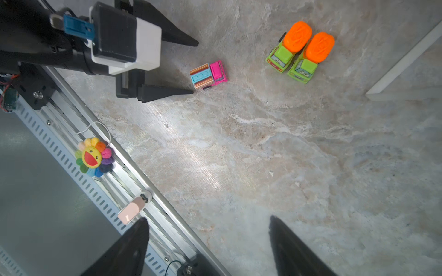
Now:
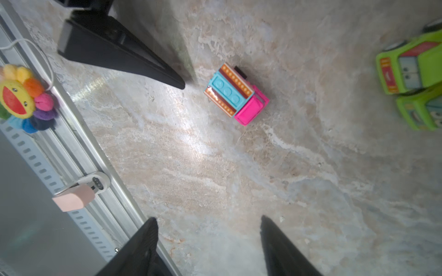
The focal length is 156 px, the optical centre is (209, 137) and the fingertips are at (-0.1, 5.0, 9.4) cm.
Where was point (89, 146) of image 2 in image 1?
[135, 173]
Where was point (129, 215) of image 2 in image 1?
[169, 221]
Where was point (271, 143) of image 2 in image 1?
[240, 123]
